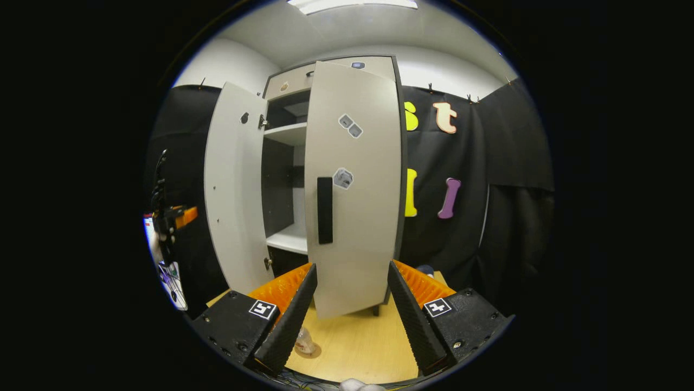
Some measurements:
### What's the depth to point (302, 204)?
The camera is 84.3 cm from point (302, 204).

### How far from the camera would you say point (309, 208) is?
Depth: 36.0 cm.

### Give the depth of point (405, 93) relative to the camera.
The depth is 74.4 cm.

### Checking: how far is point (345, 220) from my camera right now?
Around 39.7 cm.

